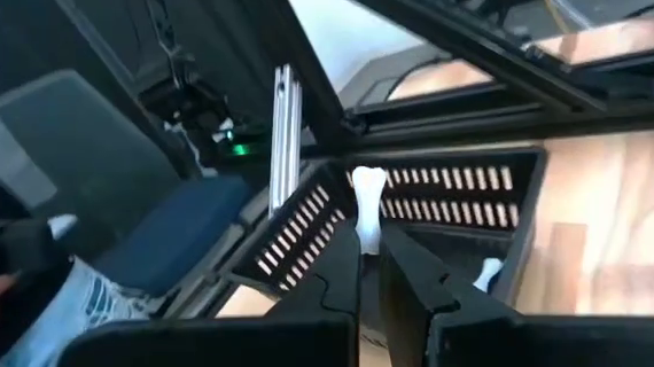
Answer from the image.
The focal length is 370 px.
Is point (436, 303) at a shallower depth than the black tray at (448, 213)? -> Yes
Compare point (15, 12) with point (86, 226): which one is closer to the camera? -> Point (86, 226)
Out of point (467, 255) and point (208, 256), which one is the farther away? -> Point (208, 256)
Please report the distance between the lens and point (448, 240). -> 22.6 cm
